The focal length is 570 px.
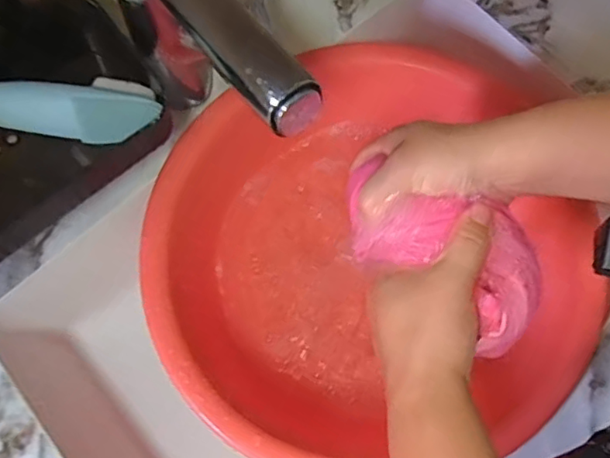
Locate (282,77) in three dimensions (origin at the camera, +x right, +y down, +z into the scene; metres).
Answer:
(-0.010, -0.070, 0.267)

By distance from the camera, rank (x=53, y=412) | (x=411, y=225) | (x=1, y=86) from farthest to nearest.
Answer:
(x=53, y=412) → (x=1, y=86) → (x=411, y=225)

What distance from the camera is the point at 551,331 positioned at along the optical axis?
1.438 ft

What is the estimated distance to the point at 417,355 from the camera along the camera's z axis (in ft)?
0.96

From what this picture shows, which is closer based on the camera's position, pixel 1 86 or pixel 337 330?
pixel 1 86

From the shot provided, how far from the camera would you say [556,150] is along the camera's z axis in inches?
12.47

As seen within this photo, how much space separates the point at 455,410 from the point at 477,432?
15 millimetres

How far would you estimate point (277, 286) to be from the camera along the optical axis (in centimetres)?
53.0

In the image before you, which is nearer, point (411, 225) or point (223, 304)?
point (411, 225)

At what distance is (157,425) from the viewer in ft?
1.71

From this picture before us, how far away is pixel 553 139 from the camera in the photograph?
316 mm

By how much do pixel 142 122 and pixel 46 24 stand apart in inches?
4.51

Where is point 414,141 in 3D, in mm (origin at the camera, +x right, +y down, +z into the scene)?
(66, -53, 345)

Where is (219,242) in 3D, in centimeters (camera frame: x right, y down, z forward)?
(-7.8, 1.3, 53.6)

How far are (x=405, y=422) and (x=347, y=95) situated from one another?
341 mm

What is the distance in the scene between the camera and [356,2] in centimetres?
53.2

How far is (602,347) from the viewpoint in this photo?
43.3 cm

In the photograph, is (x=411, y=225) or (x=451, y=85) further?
(x=451, y=85)

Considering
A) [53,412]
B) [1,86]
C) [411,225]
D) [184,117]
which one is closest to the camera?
[411,225]

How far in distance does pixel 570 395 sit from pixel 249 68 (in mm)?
340

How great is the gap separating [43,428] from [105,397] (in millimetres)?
99

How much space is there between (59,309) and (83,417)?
4.11 inches

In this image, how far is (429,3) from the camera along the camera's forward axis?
55.1cm
